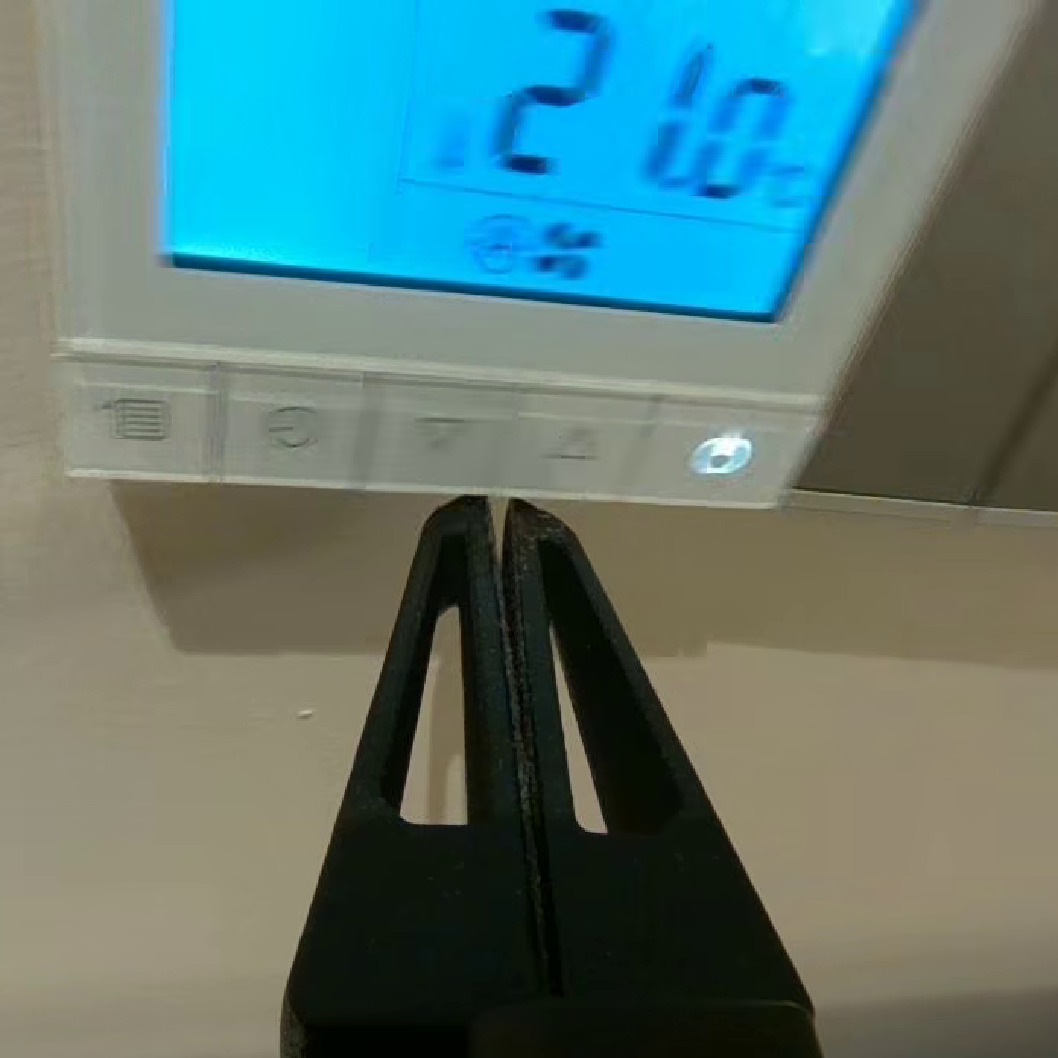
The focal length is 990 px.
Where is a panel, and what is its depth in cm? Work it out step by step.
Location: (491, 326)
Opposite edges: (64, 254), (905, 254)
Span in the image = 905 - 64 = 841 px
True span: about 8.9 cm
Depth = focal length * true span / span in the image = 990 * 8.9 / 841 = 10.5 cm
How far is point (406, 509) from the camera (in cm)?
13.9
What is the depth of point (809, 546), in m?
0.156
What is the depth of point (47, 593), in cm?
13.9
